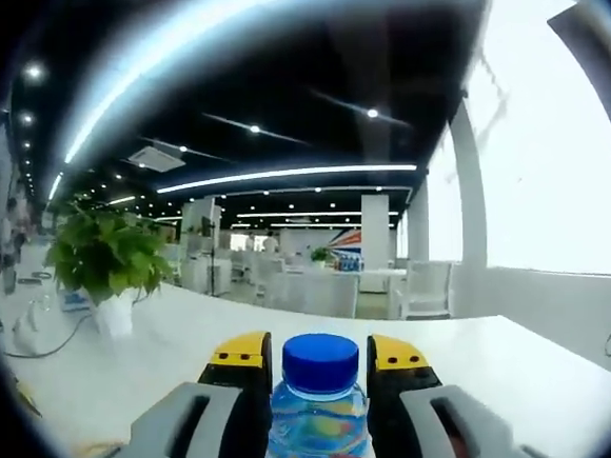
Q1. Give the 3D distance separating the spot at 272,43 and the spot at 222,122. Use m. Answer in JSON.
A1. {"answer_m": 1.48}

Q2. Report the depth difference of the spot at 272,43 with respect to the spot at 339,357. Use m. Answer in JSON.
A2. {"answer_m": 1.55}

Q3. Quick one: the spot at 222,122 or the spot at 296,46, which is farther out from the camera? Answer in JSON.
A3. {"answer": "spot at 222,122"}

